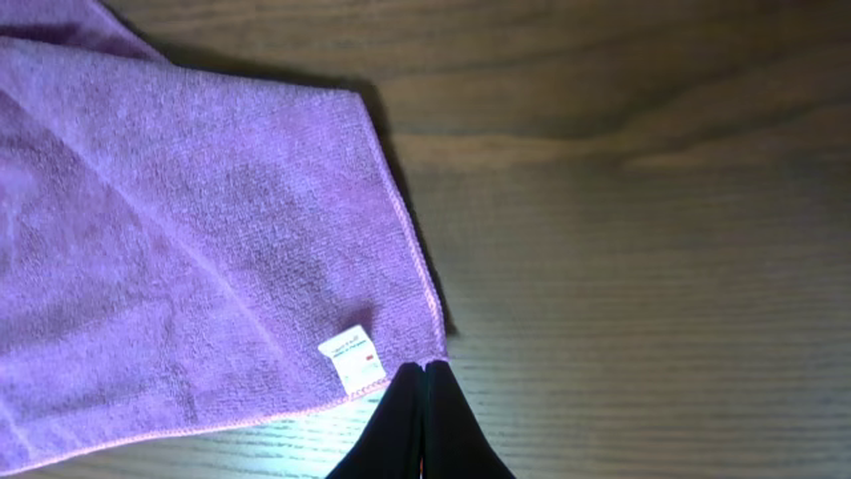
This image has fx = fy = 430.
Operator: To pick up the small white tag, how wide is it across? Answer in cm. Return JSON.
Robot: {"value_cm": 2.1}
